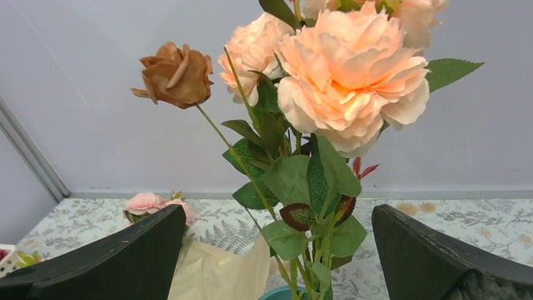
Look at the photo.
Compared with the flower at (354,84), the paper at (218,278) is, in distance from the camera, farther.
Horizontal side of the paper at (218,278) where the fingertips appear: right
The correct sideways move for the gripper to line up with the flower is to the right.
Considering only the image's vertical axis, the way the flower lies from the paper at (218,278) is up.
